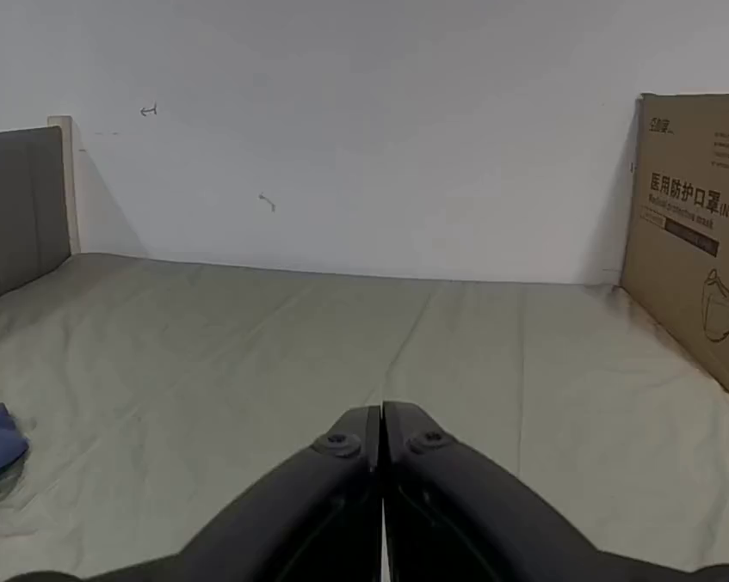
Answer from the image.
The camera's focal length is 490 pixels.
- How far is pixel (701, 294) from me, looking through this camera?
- 790 mm
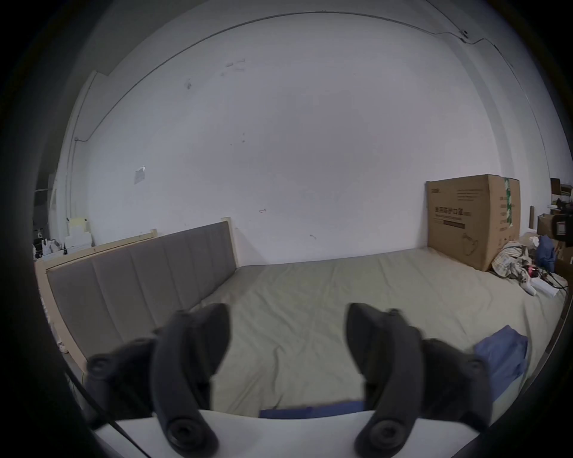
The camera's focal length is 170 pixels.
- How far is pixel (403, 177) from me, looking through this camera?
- 996 mm
